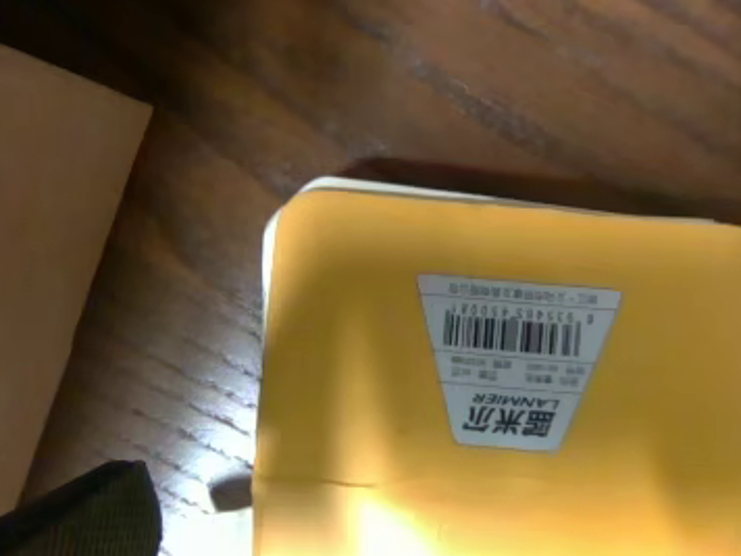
Query: How do I get my jaws over to the yellow notepad seen at (515, 346)? Need all three directions.
Result: 0.6 cm to the right, 1.6 cm up and 1.8 cm forward.
